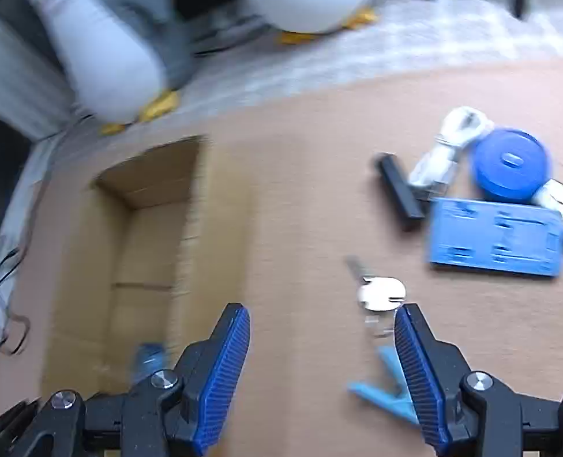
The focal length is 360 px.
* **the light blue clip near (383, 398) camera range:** 16.9 cm
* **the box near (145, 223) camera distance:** 33.2 cm
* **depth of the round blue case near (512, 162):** 17.7 cm
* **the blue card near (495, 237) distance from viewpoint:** 17.0 cm
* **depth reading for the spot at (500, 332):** 16.0 cm
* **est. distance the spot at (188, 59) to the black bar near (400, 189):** 33.9 cm
